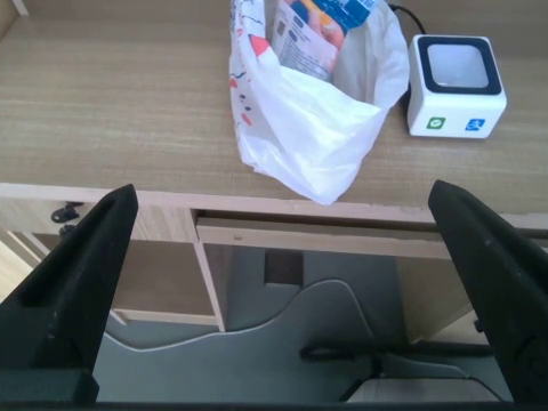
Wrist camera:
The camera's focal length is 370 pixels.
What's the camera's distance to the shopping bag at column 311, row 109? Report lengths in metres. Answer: 0.326 m
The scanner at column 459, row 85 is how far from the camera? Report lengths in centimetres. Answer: 42.8 cm
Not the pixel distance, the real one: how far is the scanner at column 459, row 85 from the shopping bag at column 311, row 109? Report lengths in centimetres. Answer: 20.6 cm
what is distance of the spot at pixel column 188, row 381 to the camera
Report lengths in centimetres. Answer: 92.7 cm
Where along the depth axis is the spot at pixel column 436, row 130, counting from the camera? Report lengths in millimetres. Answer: 449 mm
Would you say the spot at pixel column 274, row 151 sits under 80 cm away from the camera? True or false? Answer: true
